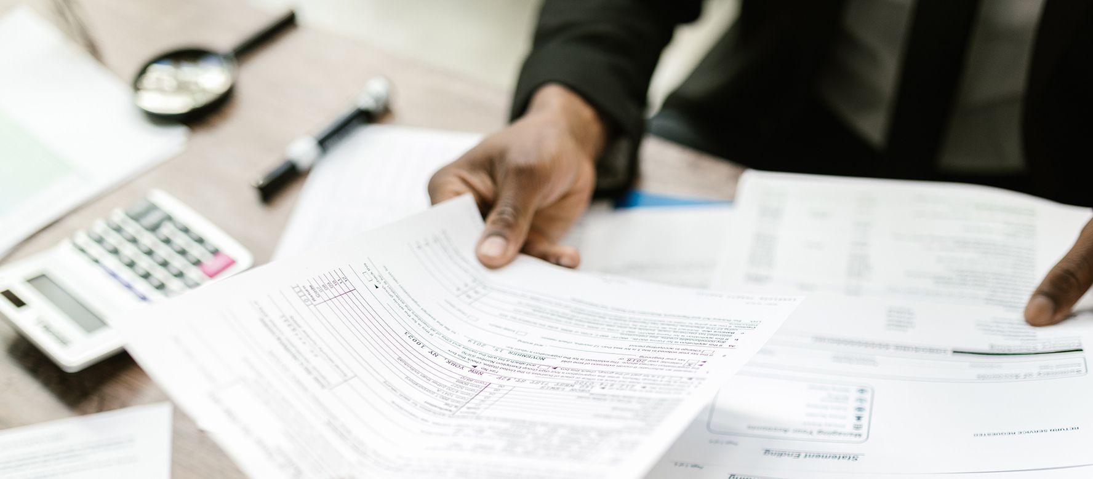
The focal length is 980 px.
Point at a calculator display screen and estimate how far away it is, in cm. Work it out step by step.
Pixel: (67, 304)
Opposite edges: (33, 277), (98, 328)
Apparent span = √((98 − 33)² + (328 − 277)²) = 83 px
Real span ≈ 5.2 cm
Depth = focal length × real span ÷ apparent span = 980 × 5.2 ÷ 83 = 61.4 cm
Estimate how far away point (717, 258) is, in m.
0.68
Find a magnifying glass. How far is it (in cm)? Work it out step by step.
Pixel: (196, 77)
Opposite edges: (138, 106), (295, 21)
Apparent span = √((295 − 138)² + (106 − 21)²) = 179 px
Real span ≈ 14.3 cm
Depth = focal length × real span ÷ apparent span = 980 × 14.3 ÷ 179 = 78.3 cm
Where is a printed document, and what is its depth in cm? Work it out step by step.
Pixel: (370, 184)
Opposite edges: (273, 256), (474, 133)
Apparent span = √((474 − 273)² + (256 − 133)²) = 236 px
Real span ≈ 17.7 cm
Depth = focal length × real span ÷ apparent span = 980 × 17.7 ÷ 236 = 73.5 cm
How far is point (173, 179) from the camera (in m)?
0.73
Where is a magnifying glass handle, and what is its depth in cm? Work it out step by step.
Pixel: (264, 34)
Opposite edges: (232, 55), (295, 14)
Apparent span = √((295 − 232)² + (55 − 14)²) = 75 px
Real span ≈ 6.4 cm
Depth = focal length × real span ÷ apparent span = 980 × 6.4 ÷ 75 = 83.6 cm
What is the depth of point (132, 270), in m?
0.64
